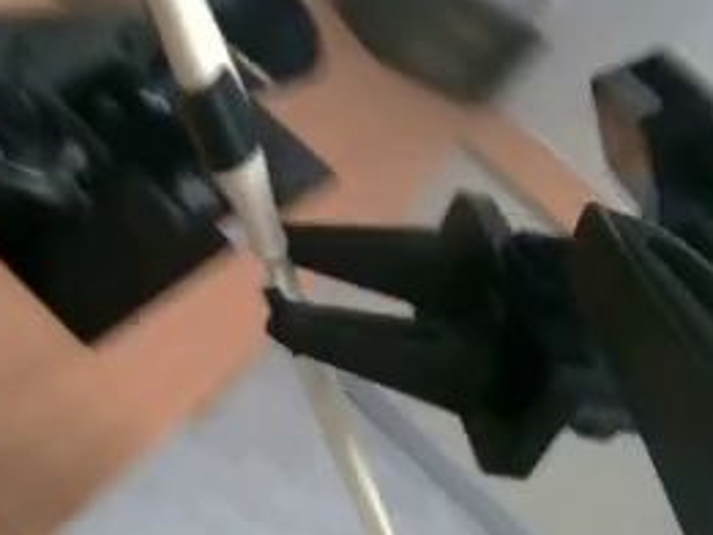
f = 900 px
Prompt: Need depth of the black cooktop at column 47, row 135 from the camera.
Response: The depth is 32.0 inches.

Prompt: closest to cam between the spot at pixel column 25, row 533 and the spot at pixel column 23, row 25?
Response: Should be the spot at pixel column 25, row 533.

Prompt: Work out how far the black cooktop at column 47, row 135 is from the spot at pixel column 320, row 102.
Response: approx 24.1 inches

Prompt: The spot at pixel column 320, row 102 — depth?
Response: Roughly 53.7 inches from the viewpoint.

Prompt: What is the distance between the camera and the spot at pixel column 6, row 61?
Response: Roughly 34.8 inches.

